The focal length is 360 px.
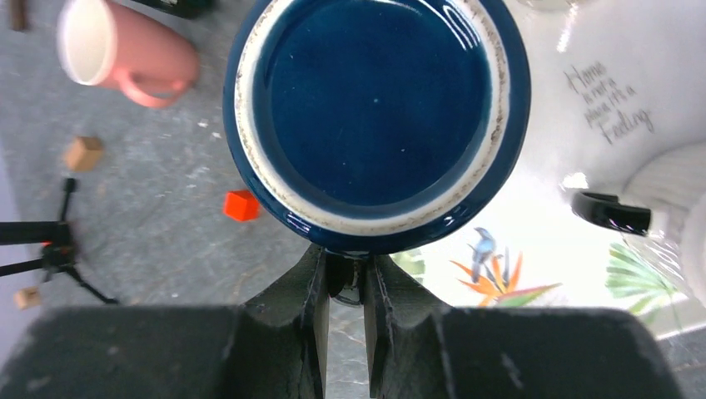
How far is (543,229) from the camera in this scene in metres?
0.262

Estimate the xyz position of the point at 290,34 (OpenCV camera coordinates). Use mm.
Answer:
(-16, -44, 95)

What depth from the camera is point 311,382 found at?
0.071 meters

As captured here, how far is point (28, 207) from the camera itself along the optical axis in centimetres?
62.2

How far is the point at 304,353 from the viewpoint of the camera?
0.062 metres

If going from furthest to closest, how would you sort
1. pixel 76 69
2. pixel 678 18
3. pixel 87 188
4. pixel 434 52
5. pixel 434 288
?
pixel 87 188, pixel 76 69, pixel 434 288, pixel 678 18, pixel 434 52

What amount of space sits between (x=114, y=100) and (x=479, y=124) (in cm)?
54.5

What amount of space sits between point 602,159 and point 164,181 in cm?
46.0

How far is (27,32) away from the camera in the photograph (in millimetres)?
568

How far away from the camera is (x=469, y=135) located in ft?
0.296

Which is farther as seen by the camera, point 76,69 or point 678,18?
point 76,69

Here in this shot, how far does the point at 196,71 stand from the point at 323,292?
39.3cm

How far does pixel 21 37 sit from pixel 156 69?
424 millimetres

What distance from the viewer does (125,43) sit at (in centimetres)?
32.4

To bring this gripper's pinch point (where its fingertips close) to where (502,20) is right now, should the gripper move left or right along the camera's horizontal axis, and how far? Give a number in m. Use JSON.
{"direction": "right", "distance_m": 0.038}

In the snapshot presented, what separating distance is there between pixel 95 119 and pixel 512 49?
592mm

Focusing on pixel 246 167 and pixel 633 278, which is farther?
pixel 633 278

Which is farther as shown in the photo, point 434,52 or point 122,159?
point 122,159

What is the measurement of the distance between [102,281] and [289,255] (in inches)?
14.06

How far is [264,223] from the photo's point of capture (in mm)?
388

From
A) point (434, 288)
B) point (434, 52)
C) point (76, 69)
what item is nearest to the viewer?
point (434, 52)

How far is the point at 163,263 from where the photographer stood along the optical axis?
472mm

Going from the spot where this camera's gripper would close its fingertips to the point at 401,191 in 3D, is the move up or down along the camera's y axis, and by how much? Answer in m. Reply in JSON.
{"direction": "up", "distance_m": 0.019}

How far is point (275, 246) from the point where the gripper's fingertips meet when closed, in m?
0.249

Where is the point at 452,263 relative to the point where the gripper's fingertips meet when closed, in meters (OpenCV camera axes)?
(0.085, 0.035, 0.145)

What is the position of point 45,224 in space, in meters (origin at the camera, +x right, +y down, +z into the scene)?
(-0.467, 0.036, 0.544)

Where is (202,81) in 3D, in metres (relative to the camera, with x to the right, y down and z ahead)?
(-0.170, -0.137, 0.409)
